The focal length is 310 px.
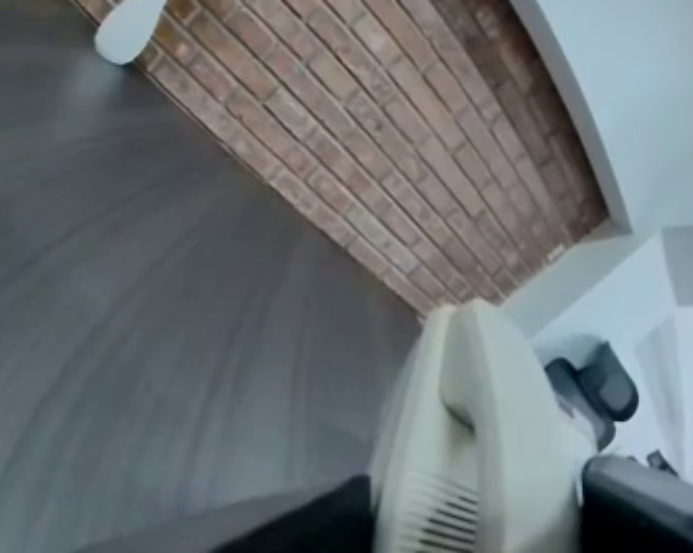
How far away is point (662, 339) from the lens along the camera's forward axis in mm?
947

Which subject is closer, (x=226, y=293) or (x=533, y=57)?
(x=226, y=293)

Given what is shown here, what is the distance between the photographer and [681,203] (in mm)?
580

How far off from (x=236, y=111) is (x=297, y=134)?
0.146 metres

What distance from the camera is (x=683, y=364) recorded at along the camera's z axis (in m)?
0.898

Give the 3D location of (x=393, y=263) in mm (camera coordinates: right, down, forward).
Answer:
(129, -37, 891)

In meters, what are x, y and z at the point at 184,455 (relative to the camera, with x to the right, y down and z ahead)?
(-0.135, 0.131, 0.228)

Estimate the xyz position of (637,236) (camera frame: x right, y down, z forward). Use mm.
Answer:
(828, -155, 665)

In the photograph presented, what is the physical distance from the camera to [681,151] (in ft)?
1.837

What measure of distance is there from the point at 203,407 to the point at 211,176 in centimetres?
45.7

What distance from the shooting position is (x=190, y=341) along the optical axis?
322 mm

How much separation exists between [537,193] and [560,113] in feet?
0.769

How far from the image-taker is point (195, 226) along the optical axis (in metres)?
0.466

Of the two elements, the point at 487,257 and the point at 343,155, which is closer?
the point at 343,155

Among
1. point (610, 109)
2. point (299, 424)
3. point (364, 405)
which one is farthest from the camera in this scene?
point (610, 109)

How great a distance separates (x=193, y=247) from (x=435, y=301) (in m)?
0.706

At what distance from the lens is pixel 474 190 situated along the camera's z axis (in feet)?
2.606

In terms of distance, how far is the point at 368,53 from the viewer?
66.3 cm

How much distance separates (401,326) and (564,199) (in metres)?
0.628

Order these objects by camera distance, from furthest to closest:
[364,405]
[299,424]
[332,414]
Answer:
[364,405] → [332,414] → [299,424]

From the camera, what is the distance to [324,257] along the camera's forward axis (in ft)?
2.404

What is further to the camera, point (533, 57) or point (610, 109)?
point (533, 57)

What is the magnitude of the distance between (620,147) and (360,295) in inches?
30.11
